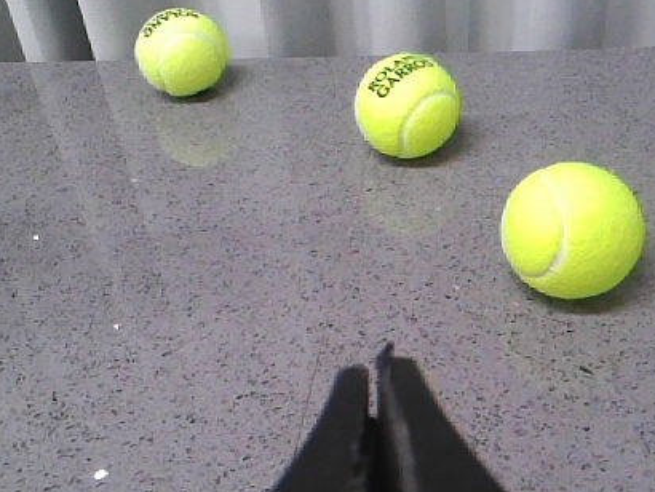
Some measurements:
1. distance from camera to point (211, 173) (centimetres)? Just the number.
52.5
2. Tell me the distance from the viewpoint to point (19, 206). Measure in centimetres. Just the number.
51.5
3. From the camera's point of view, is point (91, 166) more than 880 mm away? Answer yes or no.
No.
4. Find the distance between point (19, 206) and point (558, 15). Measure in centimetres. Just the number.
43.0
